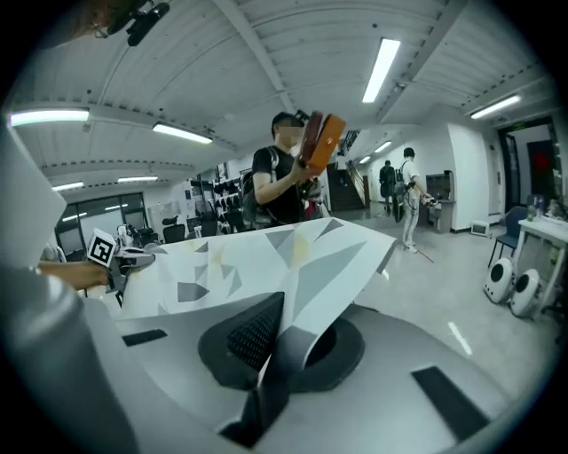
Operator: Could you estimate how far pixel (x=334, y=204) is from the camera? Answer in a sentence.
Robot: The distance between the lens and pixel (x=334, y=204) is 554.4 centimetres.
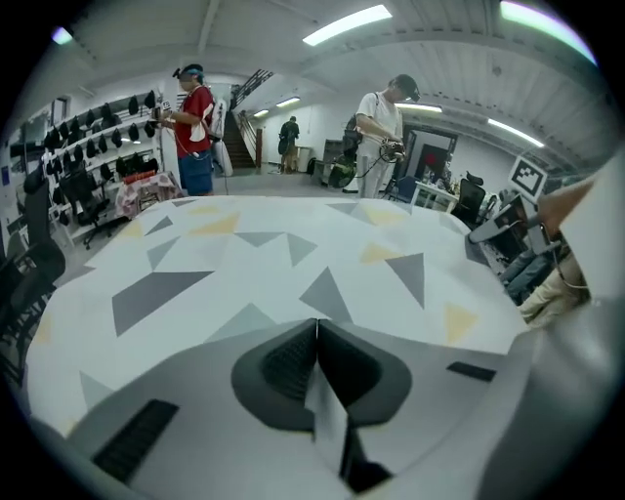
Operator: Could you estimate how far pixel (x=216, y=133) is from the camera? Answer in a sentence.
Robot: The distance between the lens and pixel (x=216, y=133) is 104.6 centimetres.
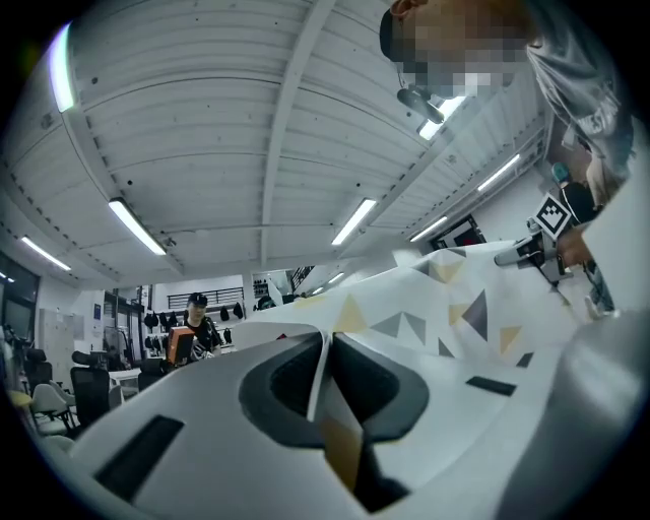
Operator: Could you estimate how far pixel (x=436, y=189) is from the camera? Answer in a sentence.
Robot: The distance between the lens and pixel (x=436, y=189) is 293.8 centimetres.
